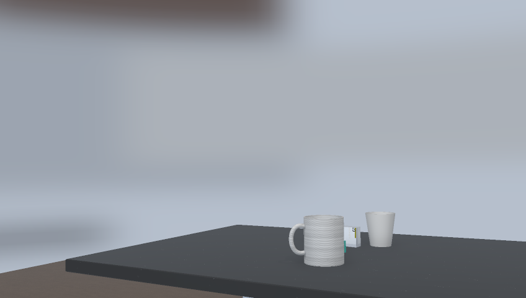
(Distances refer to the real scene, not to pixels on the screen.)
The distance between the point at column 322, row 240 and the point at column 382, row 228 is 30 cm.
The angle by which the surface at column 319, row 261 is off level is 90 deg.
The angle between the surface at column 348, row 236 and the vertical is 0 deg.
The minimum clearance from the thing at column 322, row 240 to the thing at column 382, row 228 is 21 cm.
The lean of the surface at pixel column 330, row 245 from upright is 0 deg.
